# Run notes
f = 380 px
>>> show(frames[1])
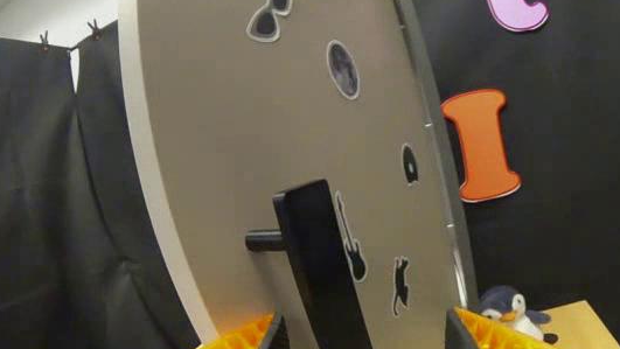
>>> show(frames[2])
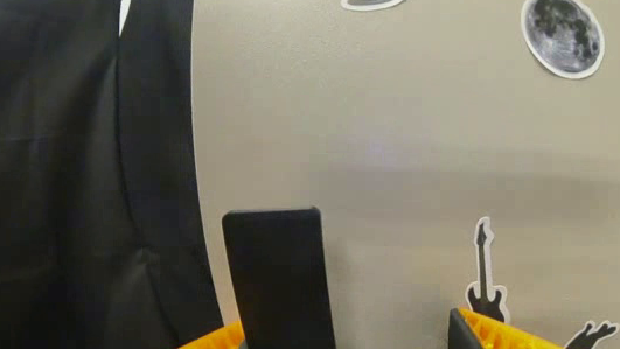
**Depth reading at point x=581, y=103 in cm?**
About 11.7 cm.

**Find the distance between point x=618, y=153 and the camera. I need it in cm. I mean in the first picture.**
Roughly 77.1 cm.

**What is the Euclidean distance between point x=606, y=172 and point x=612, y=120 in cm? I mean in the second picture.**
Roughly 2.4 cm.

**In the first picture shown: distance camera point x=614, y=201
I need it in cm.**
Maybe 78.9 cm.

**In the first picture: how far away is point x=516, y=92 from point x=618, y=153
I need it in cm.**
Close to 34.8 cm.

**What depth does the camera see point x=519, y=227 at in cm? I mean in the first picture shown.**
It's 90.1 cm away.

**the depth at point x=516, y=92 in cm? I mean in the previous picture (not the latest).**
Point x=516, y=92 sits about 85.9 cm away.

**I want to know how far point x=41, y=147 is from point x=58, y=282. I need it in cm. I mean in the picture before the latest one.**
The distance is about 54.0 cm.

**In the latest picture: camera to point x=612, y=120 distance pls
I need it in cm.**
Looks like 11.4 cm.

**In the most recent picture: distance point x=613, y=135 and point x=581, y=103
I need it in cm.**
Best guess: 2.1 cm.

